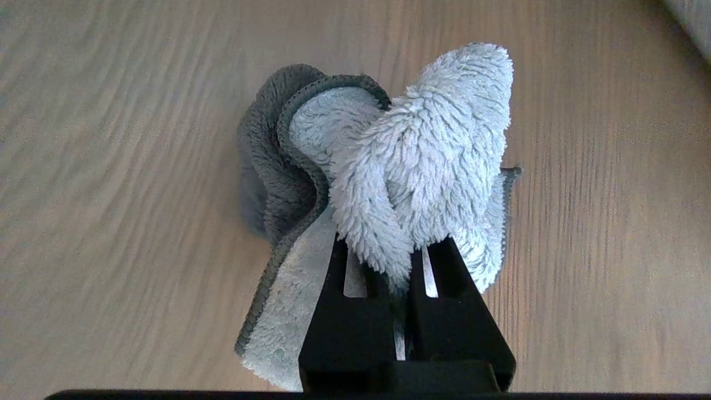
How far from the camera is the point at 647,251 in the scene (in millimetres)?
249

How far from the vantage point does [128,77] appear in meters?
0.159

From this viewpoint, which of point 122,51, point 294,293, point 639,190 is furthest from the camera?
point 639,190

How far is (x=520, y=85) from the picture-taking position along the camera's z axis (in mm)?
198

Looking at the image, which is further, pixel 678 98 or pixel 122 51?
pixel 678 98

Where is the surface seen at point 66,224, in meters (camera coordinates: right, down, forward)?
(-0.133, 0.009, 0.167)

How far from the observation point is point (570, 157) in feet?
0.708

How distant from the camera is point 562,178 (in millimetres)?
218

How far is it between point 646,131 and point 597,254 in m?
0.082

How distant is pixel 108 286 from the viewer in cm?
17.7

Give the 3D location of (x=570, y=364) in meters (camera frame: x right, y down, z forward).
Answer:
(0.153, 0.114, 0.256)

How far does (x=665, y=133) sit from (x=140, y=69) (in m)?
0.301

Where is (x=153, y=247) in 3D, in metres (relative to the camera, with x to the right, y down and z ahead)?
(-0.099, 0.021, 0.178)

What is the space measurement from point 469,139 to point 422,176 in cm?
1.7

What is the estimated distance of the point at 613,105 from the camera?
0.215m

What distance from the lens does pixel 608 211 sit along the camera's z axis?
23.2cm

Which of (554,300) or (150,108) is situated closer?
(150,108)

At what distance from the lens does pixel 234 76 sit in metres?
0.167

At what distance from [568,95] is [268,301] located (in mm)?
197

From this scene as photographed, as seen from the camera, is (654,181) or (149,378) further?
(654,181)

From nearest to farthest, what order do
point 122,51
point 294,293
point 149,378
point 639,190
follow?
point 294,293 → point 122,51 → point 149,378 → point 639,190

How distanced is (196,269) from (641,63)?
0.910 feet

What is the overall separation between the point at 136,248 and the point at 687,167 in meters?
0.337
